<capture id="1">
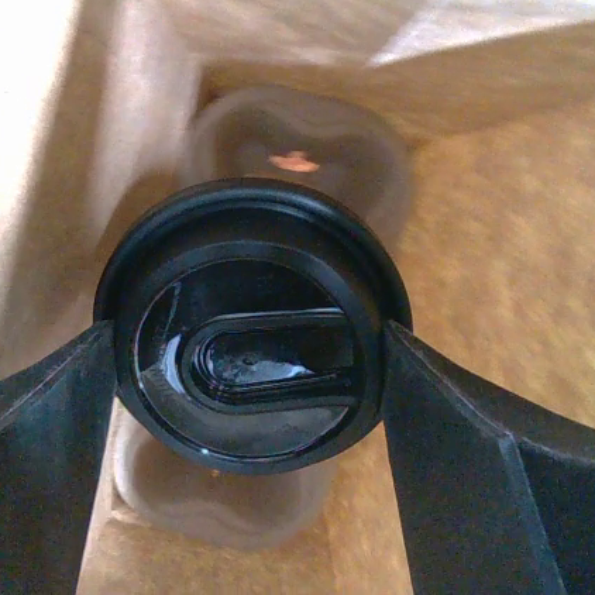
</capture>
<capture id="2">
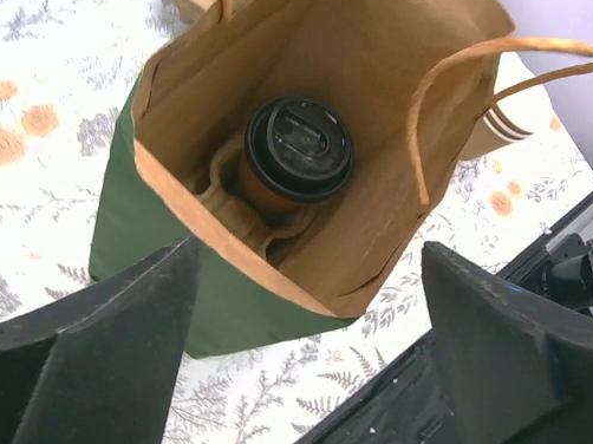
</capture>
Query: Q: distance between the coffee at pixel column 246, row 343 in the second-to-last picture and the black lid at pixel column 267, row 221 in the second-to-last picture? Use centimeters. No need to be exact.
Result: 3
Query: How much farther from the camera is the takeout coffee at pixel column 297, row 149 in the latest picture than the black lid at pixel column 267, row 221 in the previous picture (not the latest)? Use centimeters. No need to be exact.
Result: 21
